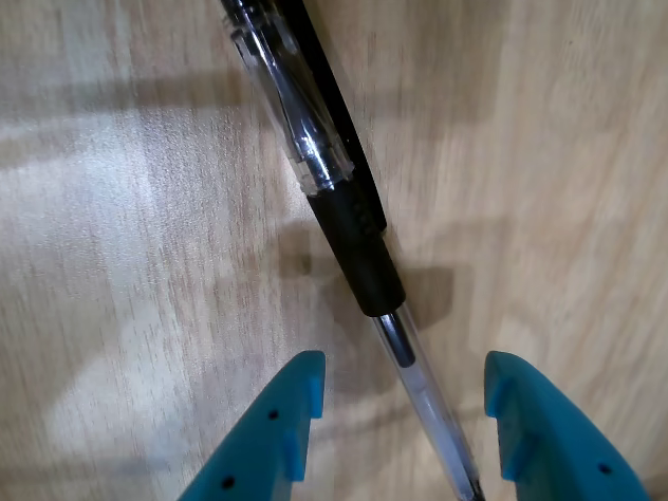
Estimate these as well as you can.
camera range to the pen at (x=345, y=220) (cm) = 11.2
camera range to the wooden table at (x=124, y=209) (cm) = 11.2
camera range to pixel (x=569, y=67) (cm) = 12.2
